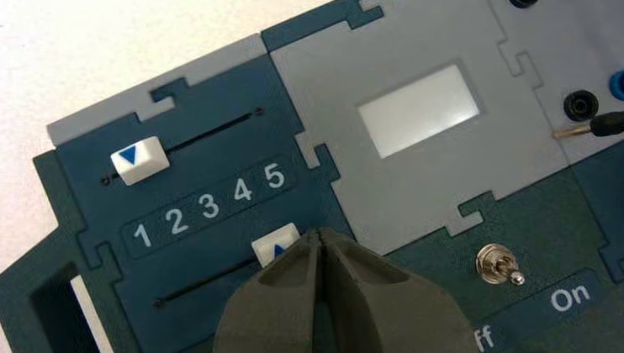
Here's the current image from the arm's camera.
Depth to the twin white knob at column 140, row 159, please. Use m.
Looks like 0.134 meters.

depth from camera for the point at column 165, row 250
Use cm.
Close to 14.6 centimeters.

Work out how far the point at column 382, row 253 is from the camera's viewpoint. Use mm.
Somewhere near 153 millimeters.

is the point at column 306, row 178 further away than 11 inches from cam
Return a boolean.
false

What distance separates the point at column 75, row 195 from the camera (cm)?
Maybe 14.5 centimeters.

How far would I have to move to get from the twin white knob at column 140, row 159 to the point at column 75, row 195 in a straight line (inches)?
About 1.5 inches.

